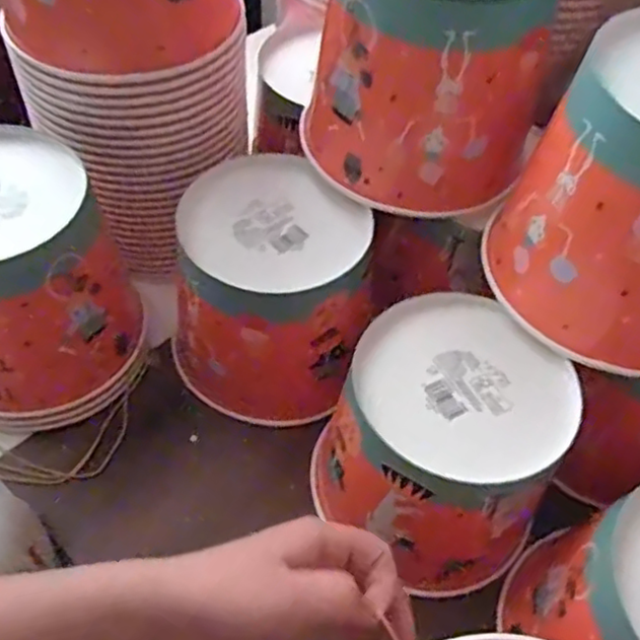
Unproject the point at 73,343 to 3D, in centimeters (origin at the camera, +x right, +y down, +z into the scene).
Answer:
(-16.9, 1.8, 46.0)

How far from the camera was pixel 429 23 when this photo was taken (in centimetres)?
39.4

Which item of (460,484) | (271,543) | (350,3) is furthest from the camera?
(350,3)

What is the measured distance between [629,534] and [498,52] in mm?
278

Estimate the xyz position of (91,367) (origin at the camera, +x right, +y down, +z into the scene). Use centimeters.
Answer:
(-16.7, 3.7, 48.7)

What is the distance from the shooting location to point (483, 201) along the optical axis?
0.472 metres

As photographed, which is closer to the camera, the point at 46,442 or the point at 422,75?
the point at 422,75

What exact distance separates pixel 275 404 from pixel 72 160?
0.221m

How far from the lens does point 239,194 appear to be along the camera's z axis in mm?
485

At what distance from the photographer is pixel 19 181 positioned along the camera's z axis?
46.0 cm

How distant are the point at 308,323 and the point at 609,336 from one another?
184 millimetres

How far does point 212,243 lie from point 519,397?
8.76 inches

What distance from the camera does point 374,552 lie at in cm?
31.2

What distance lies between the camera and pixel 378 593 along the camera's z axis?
0.309m

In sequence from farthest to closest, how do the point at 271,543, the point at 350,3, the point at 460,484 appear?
the point at 350,3, the point at 460,484, the point at 271,543

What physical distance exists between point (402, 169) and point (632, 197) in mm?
157

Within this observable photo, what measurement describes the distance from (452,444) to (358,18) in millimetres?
251

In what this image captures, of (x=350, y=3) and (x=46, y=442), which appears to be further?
(x=46, y=442)

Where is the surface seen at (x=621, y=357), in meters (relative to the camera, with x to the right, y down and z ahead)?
(0.175, 0.024, 0.392)

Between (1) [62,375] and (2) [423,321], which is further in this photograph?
(1) [62,375]

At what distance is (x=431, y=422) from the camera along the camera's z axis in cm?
37.8

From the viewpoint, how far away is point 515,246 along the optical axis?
411mm

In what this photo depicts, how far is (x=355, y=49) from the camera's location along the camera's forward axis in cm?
42.1
